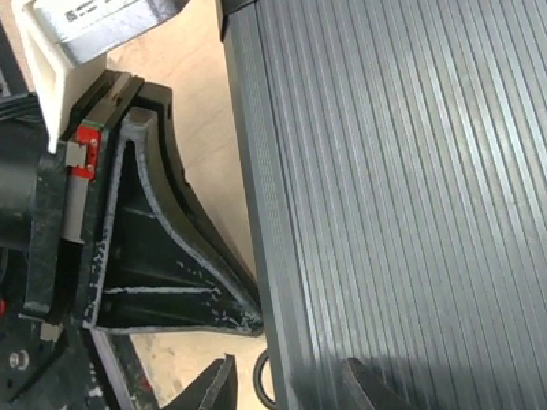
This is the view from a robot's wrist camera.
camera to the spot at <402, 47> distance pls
~15.7 centimeters
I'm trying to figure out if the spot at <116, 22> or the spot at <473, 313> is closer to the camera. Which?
The spot at <473, 313>
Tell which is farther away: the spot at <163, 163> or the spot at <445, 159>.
The spot at <163, 163>
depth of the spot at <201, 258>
~25.5 centimeters
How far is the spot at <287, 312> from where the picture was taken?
~16.4 centimeters
